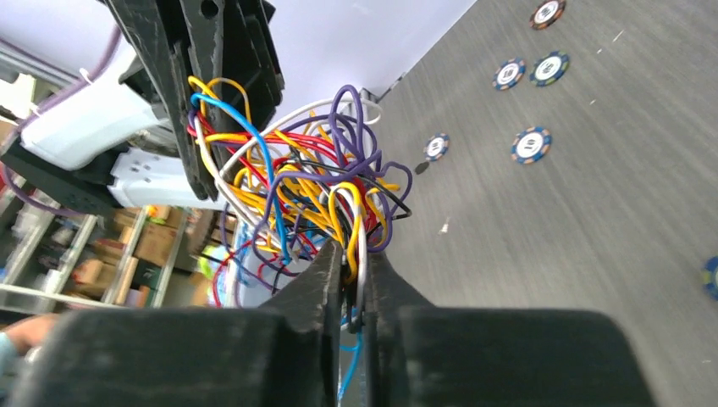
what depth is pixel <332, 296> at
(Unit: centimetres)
8.7 cm
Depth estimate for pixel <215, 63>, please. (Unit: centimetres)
16.4 cm
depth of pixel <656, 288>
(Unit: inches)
9.6 in
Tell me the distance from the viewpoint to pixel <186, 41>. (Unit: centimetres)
17.3 cm
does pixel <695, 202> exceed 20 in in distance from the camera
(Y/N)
N
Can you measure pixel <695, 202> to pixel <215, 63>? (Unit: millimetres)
309 mm
